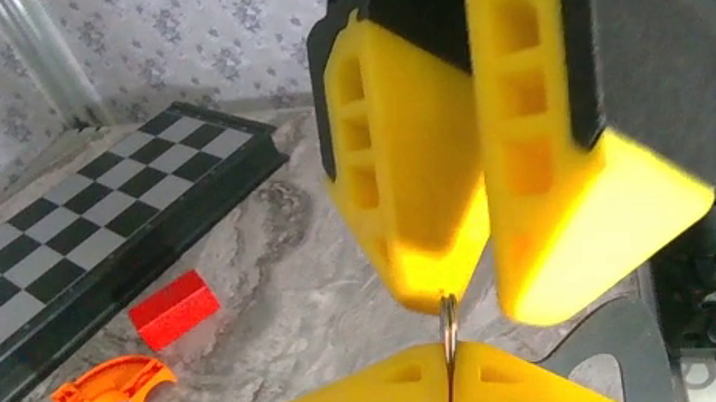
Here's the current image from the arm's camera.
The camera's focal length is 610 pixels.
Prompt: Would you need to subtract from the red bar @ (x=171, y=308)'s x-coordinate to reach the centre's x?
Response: no

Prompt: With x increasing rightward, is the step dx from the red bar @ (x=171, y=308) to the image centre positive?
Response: yes

